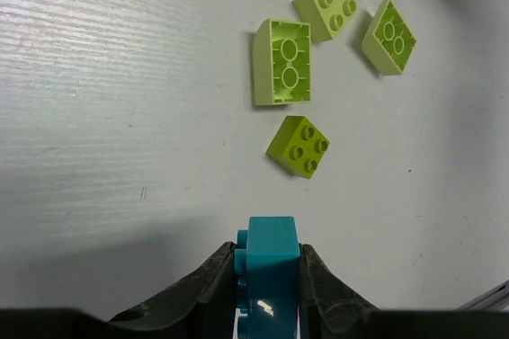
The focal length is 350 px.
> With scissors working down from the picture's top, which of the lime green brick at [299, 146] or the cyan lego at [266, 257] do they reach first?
The lime green brick
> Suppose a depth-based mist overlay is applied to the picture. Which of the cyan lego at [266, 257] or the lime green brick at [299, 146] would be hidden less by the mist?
The cyan lego
